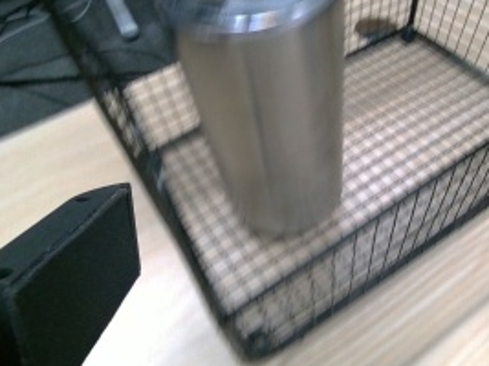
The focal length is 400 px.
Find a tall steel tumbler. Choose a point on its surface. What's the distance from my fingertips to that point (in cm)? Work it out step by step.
Where the fingertips would meet: at (327, 204), depth: about 11.4 cm
Tall steel tumbler: at (251, 10), depth: about 15.9 cm
Ahead = object depth - fingertip depth = 15.9 - 11.4 = 4.5 cm
Right of the fingertips: about -2.6 cm
Down from the fingertips: about -7.5 cm
Distance = sqrt(ahead^2 + right^2 + down^2) = sqrt(4.5^2 + (-2.6)^2 + (-7.5)^2) = 9.1 cm
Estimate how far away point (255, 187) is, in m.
0.237
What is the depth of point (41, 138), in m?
0.375
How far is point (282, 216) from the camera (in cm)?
26.3
